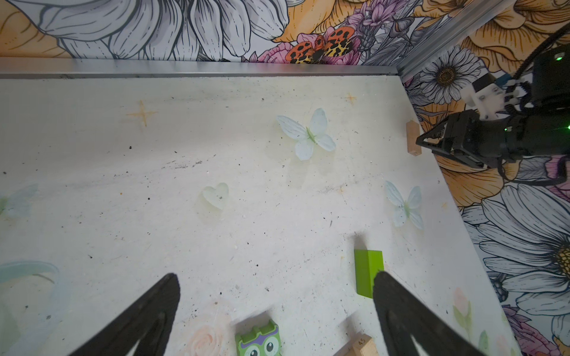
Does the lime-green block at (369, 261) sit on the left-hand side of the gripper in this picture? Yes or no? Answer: no
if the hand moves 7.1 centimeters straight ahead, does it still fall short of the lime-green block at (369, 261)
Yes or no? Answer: yes
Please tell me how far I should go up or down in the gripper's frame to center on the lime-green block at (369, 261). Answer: 15.6 centimeters down
